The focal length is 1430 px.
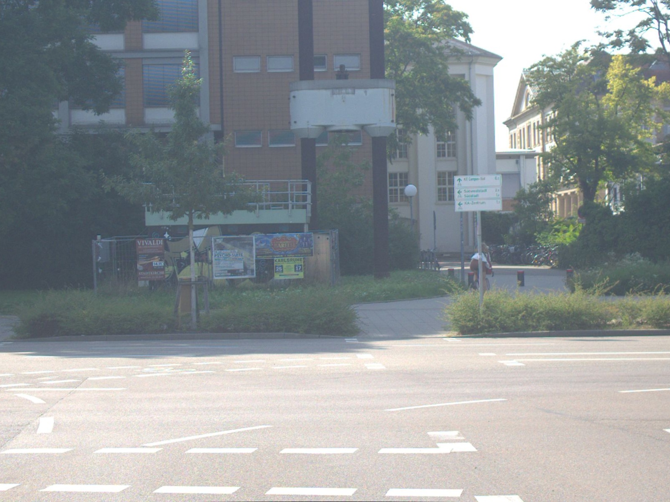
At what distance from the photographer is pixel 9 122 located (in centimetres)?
4250

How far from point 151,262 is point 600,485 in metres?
43.0

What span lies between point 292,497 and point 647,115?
62626 millimetres

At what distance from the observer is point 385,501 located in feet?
27.3

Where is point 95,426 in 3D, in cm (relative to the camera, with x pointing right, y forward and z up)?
(-216, 1291, -157)

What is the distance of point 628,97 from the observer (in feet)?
229

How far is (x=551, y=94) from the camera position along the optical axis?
68.2m

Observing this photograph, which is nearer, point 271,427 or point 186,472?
point 186,472

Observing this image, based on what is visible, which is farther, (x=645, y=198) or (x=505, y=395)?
(x=645, y=198)

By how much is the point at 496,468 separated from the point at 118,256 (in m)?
34.9

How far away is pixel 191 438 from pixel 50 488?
8.27 feet

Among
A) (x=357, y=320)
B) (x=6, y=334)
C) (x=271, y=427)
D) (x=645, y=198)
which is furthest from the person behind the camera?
(x=645, y=198)

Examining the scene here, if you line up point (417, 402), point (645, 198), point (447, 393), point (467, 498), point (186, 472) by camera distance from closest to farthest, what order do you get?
point (467, 498), point (186, 472), point (417, 402), point (447, 393), point (645, 198)

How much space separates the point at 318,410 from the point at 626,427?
342 cm

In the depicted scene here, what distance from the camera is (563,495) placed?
850 centimetres

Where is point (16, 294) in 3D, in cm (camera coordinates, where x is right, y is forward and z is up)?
(-1046, 4699, -143)

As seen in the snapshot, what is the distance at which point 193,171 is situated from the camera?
102ft

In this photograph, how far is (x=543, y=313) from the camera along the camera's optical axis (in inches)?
1196

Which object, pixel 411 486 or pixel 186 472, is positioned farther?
pixel 186 472

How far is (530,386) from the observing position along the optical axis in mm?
16545

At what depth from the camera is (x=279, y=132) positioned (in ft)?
229

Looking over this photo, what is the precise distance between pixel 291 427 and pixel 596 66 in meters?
58.7

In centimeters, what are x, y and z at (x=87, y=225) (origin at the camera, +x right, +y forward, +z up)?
(-855, 4942, 89)
